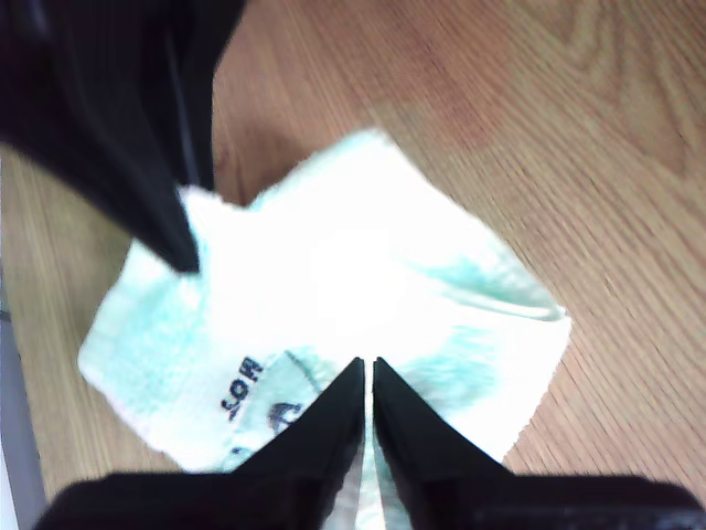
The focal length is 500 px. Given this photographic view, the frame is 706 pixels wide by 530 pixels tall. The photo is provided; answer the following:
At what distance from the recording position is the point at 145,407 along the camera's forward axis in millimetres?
166

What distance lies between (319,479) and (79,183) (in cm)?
11.8

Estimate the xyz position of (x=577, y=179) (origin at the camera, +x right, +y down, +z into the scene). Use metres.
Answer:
(0.085, -0.035, 0.197)

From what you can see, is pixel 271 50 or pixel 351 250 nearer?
pixel 351 250

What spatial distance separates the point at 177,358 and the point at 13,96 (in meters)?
0.087

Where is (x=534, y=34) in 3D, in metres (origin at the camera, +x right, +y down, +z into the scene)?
(0.075, -0.100, 0.216)

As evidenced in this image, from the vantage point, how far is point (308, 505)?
0.063 metres

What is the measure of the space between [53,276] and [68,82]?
0.467 ft

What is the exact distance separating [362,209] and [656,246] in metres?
0.113

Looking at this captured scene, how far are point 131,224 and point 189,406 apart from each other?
0.061 meters

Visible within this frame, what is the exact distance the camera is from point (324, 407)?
100 mm

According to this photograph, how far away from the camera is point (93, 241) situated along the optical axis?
0.738ft

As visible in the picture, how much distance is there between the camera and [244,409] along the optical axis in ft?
0.518

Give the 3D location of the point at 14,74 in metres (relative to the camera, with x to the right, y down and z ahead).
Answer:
(-0.077, -0.043, 0.111)

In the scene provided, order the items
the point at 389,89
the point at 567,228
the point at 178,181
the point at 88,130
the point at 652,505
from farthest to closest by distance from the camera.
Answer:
the point at 389,89 > the point at 567,228 > the point at 178,181 > the point at 88,130 > the point at 652,505

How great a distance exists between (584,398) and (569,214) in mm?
69

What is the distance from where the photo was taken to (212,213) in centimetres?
15.8

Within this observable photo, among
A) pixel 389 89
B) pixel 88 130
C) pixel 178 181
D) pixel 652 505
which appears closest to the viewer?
pixel 652 505

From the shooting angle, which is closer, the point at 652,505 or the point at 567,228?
the point at 652,505

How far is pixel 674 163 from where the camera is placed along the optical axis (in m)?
0.193

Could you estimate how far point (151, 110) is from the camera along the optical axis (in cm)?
15.2

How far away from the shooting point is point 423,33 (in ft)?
0.737

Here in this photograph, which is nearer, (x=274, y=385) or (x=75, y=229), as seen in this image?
(x=274, y=385)
